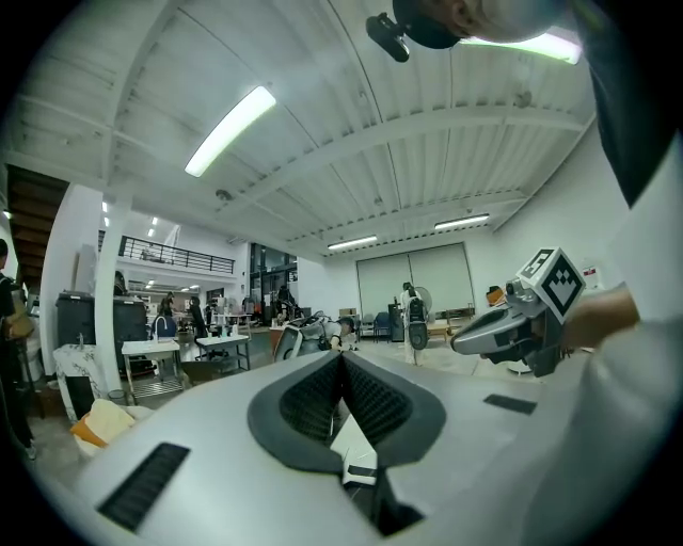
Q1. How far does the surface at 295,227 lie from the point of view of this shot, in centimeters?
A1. roughly 333.0 centimeters

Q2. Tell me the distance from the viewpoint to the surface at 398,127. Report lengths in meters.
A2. roughly 1.211 meters

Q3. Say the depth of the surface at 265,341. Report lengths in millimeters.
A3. roughly 4169 millimeters

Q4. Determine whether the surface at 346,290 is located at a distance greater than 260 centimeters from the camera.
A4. yes

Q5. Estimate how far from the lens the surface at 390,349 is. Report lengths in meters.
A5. roughly 3.724 meters

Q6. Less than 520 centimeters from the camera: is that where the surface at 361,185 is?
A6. yes

